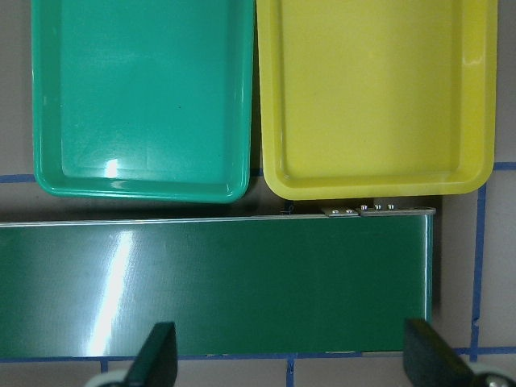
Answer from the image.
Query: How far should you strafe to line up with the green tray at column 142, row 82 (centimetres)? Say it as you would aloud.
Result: left by fifteen centimetres
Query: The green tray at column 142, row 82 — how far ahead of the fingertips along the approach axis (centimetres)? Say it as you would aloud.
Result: thirty centimetres
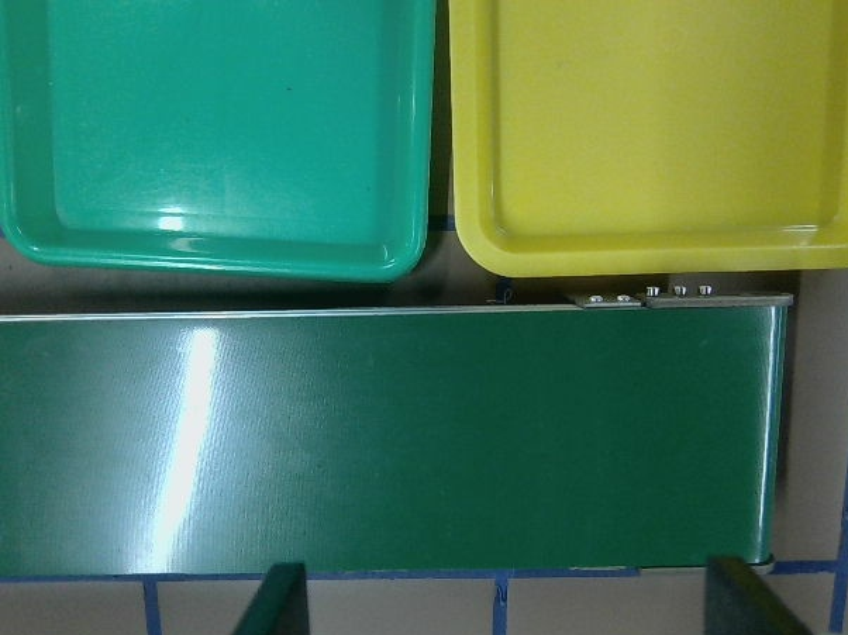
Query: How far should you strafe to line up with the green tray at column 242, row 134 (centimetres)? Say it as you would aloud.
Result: left by fourteen centimetres
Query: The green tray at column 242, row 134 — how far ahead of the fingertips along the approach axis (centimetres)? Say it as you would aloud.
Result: twenty-five centimetres
